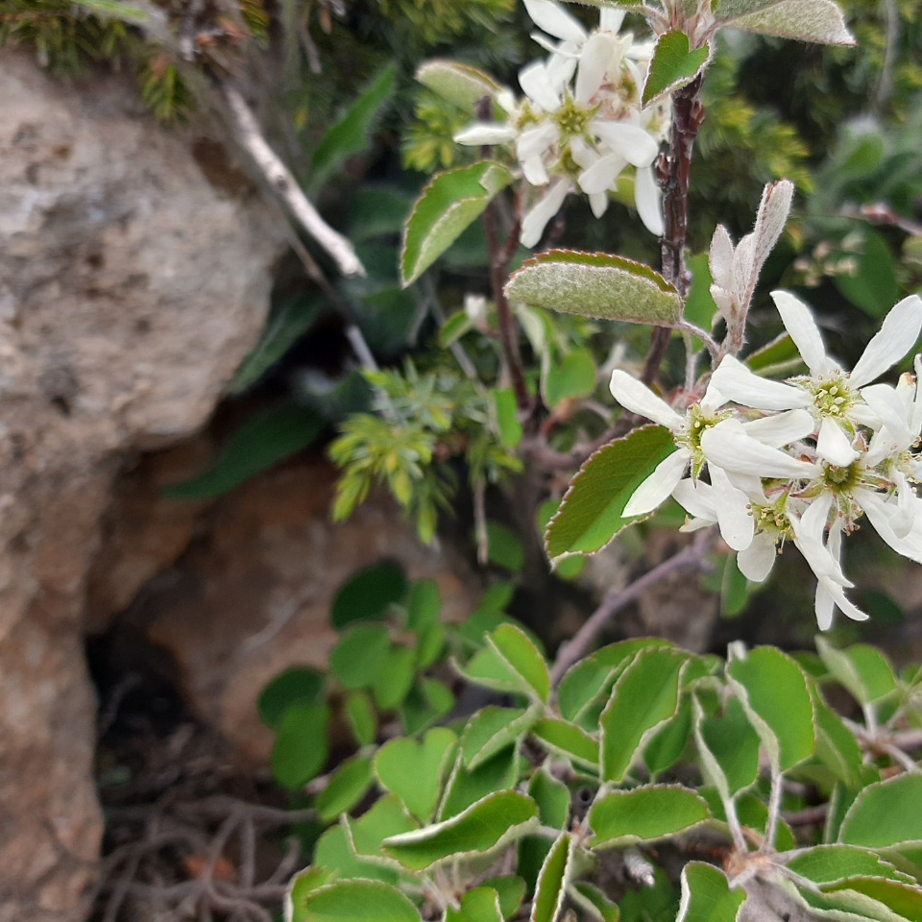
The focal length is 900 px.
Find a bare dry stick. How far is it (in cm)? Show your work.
Location: (288, 184)
Edges: (222, 88), (352, 273)
Apparent span = √((352 - 222)² + (273 - 88)²) = 226 px
Physical span ≈ 5.0 cm
Depth = focal length × physical span / apparent span = 900 × 5.0 / 226 = 19.9 cm
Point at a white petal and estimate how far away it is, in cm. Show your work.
Location: (749, 453)
Edges: (700, 437), (813, 476)
Apparent span = √((813 - 700)² + (476 - 437)²) = 120 px
Physical span ≈ 1.6 cm
Depth = focal length × physical span / apparent span = 900 × 1.6 / 120 = 12.0 cm
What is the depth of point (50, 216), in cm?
20.3
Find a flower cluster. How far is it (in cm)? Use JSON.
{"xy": [810, 457], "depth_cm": 13.0}
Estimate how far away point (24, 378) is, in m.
0.20
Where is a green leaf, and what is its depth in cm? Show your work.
Location: (595, 288)
Edges: (512, 275), (681, 302)
Apparent span = √((681 - 512)² + (302 - 275)²) = 171 px
Physical span ≈ 2.4 cm
Depth = focal length × physical span / apparent span = 900 × 2.4 / 171 = 12.6 cm
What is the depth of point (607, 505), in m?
0.14
